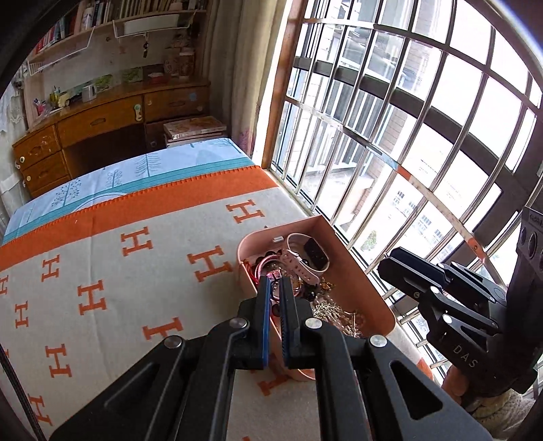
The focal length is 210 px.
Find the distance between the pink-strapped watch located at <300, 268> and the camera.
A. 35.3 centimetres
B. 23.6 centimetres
B.
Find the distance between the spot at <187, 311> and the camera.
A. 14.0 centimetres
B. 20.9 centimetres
B.
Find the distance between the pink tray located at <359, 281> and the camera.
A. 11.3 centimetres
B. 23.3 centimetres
B.
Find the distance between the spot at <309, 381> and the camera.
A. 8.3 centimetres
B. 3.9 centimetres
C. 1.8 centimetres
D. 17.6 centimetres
D.
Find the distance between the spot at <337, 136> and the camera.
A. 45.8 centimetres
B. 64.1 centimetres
B.
